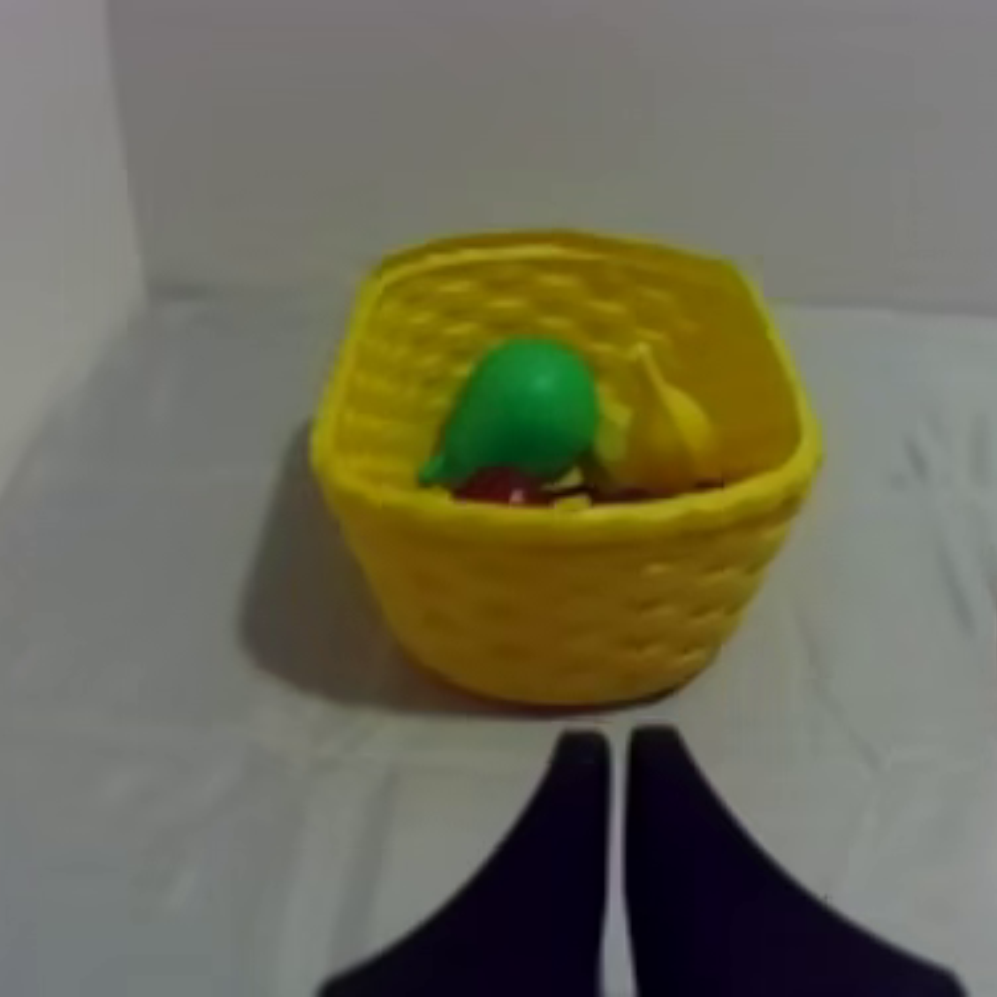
Query: Turning the picture 90 degrees clockwise into portrait, which half would hold the banana, the top or bottom?
(a) top (b) bottom
Result: b
Query: Which would use up more space in a suitcase: the green pear or the yellow basket @ (552, 597)?
(a) the green pear (b) the yellow basket
Result: b
Query: Does moving the banana to the image centre require decreasing its x-coordinate?
(a) no (b) yes
Result: b
Query: Would someone be mistaken to describe the yellow basket @ (552, 597) as smaller than the green pear?
(a) yes (b) no
Result: a
